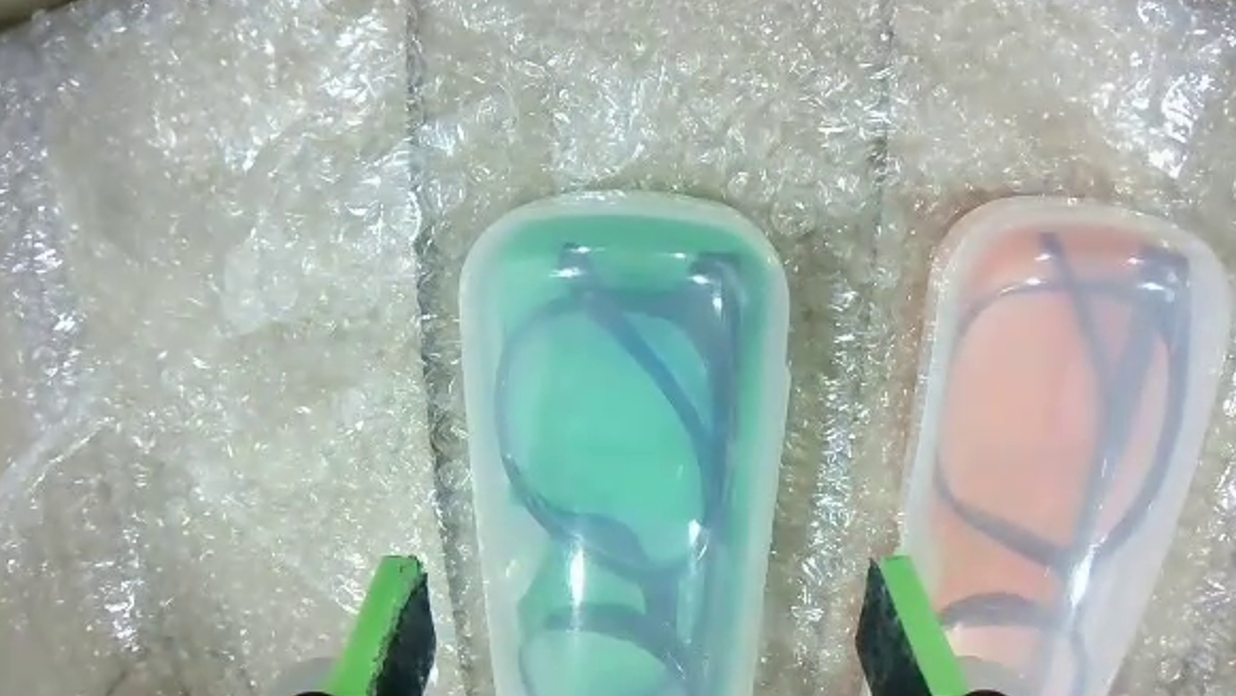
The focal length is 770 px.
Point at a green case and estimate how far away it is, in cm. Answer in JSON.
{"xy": [620, 503], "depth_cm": 15.2}
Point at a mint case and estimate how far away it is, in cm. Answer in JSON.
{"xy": [620, 396], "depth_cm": 14.5}
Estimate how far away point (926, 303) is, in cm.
15.0
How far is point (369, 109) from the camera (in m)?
0.15
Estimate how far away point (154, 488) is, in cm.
18.5
